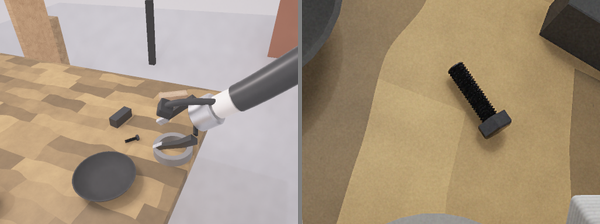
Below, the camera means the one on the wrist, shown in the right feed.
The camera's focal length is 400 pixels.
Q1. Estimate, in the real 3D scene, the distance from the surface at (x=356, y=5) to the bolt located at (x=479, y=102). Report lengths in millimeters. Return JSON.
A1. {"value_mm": 87}

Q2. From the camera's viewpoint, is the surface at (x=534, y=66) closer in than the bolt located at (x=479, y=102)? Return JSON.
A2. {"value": false}

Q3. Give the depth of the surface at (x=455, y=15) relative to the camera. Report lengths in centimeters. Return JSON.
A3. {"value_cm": 25}

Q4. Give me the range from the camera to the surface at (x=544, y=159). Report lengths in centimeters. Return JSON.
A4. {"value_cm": 22}

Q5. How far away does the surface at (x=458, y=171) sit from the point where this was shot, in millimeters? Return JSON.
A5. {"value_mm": 201}

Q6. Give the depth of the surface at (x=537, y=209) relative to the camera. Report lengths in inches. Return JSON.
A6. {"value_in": 8}

